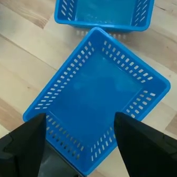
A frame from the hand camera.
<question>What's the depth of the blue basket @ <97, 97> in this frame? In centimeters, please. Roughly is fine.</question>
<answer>27</answer>
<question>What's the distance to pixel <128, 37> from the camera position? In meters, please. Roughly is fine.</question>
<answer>0.26</answer>
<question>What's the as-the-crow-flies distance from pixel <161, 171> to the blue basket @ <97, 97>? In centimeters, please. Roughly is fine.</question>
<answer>21</answer>
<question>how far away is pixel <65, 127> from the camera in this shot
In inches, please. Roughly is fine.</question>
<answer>11</answer>
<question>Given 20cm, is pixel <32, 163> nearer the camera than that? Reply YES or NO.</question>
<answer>YES</answer>
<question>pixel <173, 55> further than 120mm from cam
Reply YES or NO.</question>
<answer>YES</answer>
